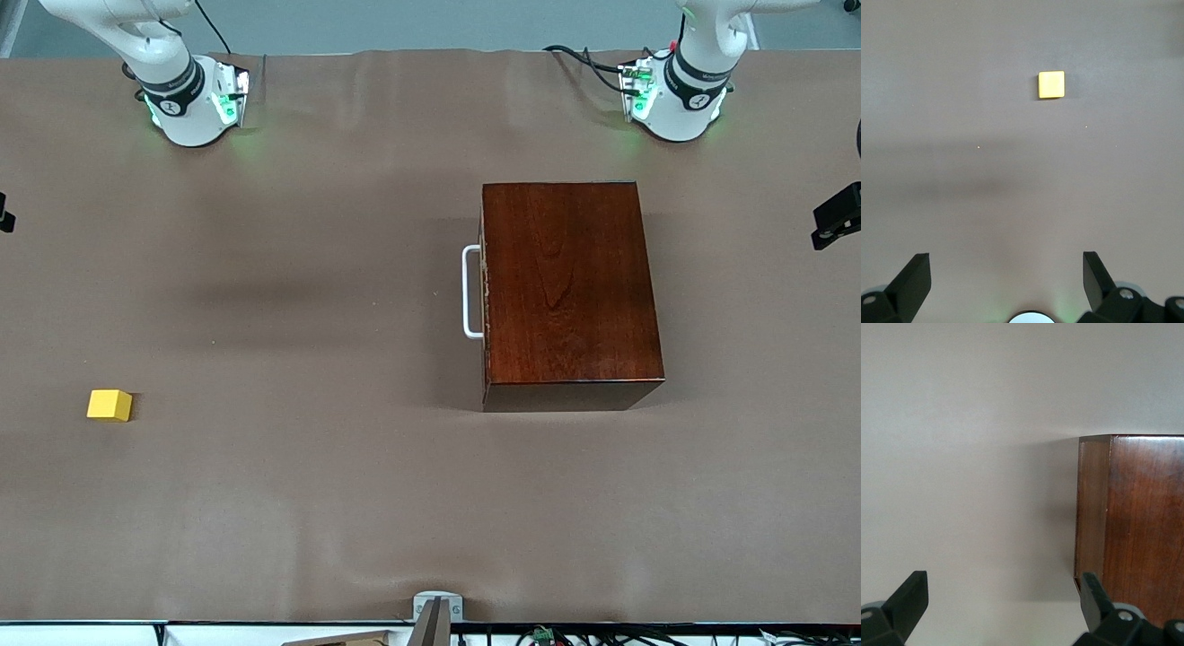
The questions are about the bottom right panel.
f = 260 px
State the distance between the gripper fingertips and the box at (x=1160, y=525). Approx. 331 millimetres.
